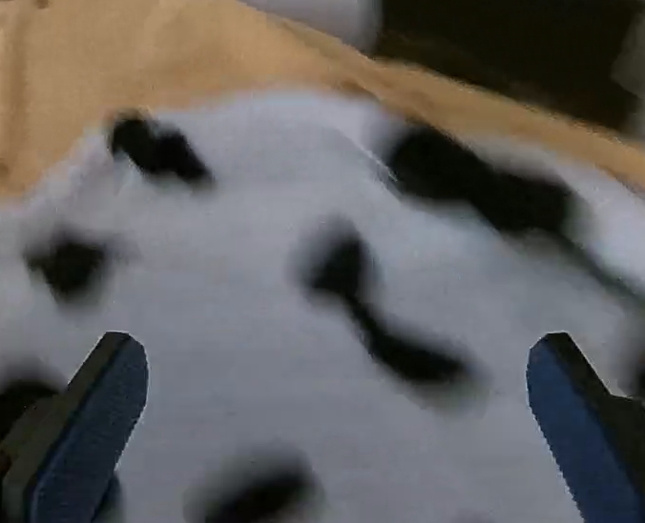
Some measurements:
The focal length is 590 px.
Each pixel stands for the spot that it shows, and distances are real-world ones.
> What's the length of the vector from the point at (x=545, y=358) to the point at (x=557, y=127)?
11.8cm
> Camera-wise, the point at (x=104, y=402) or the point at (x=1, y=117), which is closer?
the point at (x=104, y=402)
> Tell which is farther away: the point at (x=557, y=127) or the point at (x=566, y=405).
the point at (x=557, y=127)
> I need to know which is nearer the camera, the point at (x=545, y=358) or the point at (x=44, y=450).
the point at (x=44, y=450)
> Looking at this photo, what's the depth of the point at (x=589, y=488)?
8.0cm
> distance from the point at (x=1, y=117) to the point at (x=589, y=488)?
23.4cm
